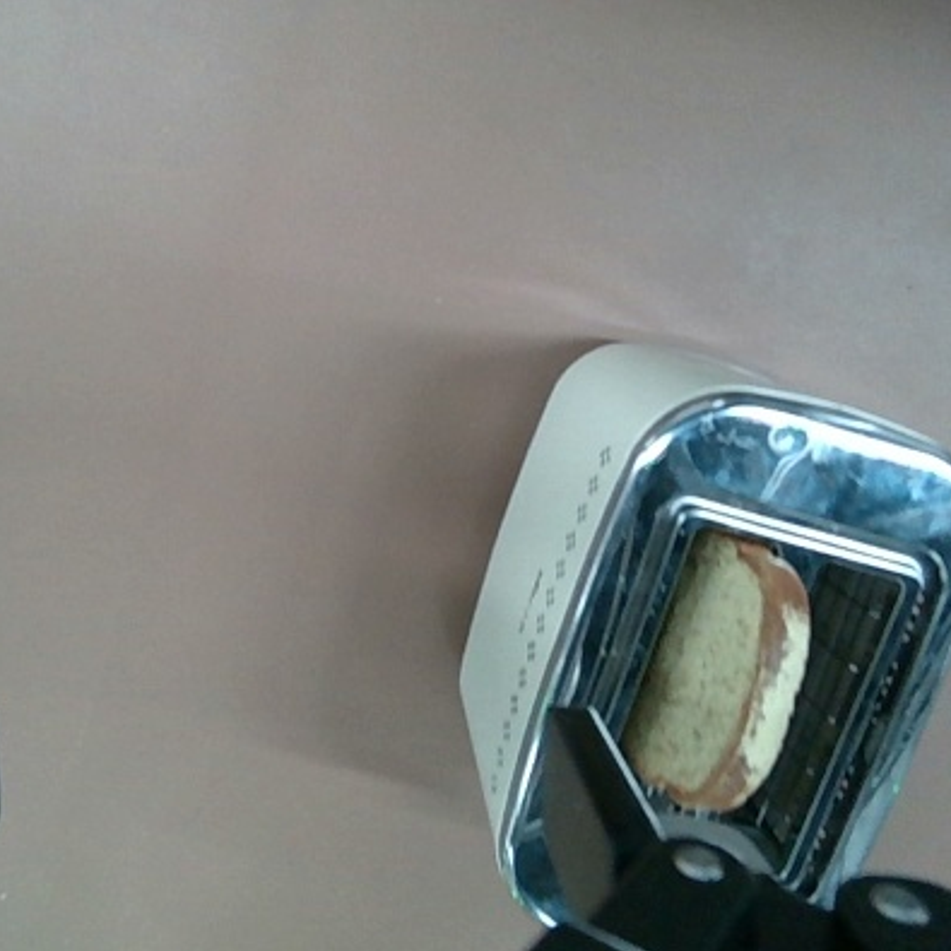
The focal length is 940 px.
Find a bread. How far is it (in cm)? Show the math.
Location: (721, 675)
Opposite edges: (677, 804), (772, 554)
Apparent size = √((772 - 677)² + (804 - 554)²) = 267 px
Real size ≈ 10.2 cm
Distance = focal length · real size / apparent size = 940 · 10.2 / 267 = 35.9 cm
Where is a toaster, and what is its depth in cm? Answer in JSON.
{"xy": [564, 554], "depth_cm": 40.2}
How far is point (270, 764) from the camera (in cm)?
57.9
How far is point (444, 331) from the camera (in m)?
0.53
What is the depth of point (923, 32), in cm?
50.2
